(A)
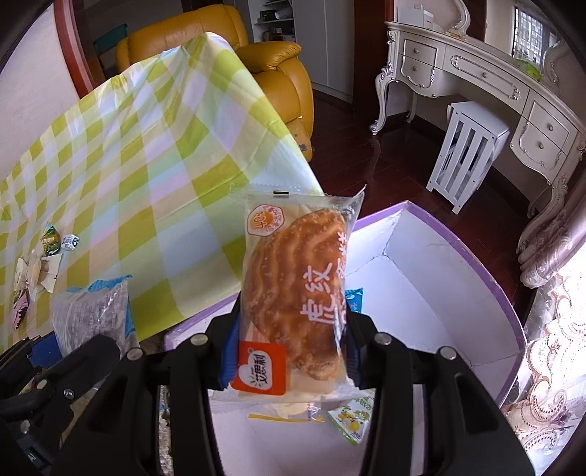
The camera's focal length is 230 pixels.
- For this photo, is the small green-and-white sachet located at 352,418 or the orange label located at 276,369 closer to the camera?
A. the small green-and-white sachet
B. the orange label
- B.
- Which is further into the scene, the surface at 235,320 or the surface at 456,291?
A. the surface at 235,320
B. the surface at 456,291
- B.
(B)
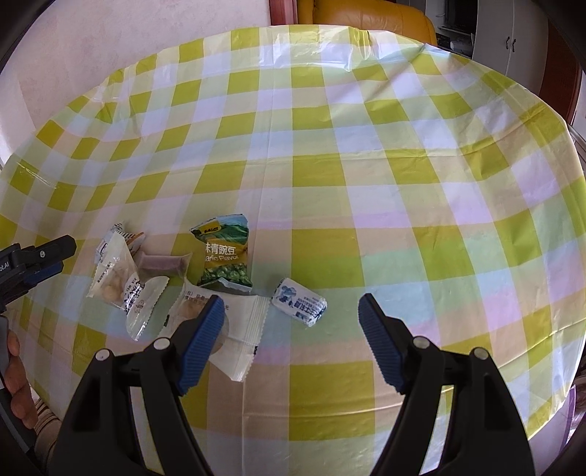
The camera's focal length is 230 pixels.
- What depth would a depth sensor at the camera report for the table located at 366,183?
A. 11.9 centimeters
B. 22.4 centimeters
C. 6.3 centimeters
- B.
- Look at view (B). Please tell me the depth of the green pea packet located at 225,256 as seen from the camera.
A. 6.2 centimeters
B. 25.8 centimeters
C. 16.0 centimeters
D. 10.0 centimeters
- C.
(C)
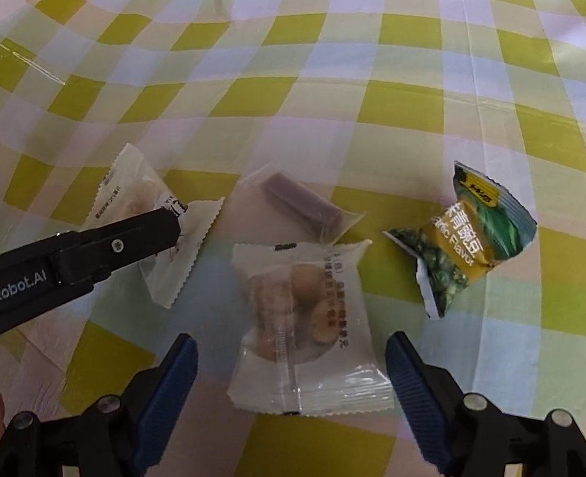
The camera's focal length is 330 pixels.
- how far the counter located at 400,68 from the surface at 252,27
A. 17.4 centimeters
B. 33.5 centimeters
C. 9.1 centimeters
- A.
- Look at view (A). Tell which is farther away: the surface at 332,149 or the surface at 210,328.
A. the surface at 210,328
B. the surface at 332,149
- B.
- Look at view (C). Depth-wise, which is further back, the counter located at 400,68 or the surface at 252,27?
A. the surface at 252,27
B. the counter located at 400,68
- A.
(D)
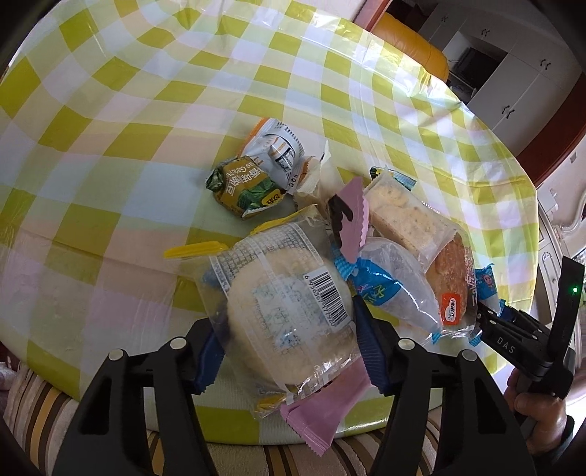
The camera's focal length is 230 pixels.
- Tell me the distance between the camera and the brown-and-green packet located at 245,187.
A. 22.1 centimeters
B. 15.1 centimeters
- B.
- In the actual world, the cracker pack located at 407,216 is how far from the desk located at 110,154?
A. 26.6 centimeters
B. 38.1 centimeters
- A.
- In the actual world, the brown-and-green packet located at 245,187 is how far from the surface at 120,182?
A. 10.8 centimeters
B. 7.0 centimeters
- A.
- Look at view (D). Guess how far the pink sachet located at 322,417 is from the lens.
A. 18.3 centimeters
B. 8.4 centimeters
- B.
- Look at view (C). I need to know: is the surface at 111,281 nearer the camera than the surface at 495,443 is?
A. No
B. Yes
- A.
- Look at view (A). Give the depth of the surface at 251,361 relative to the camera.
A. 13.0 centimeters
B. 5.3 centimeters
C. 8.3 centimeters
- C.
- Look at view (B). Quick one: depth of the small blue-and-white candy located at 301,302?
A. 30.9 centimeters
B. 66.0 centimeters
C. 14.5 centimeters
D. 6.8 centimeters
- C.
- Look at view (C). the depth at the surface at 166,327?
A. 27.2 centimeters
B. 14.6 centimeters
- B.
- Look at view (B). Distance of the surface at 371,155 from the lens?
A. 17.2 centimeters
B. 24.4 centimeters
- B.
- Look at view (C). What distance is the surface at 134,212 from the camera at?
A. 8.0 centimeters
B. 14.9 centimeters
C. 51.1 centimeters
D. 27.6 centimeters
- B.
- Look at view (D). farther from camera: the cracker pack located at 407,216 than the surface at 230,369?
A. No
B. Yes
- B.
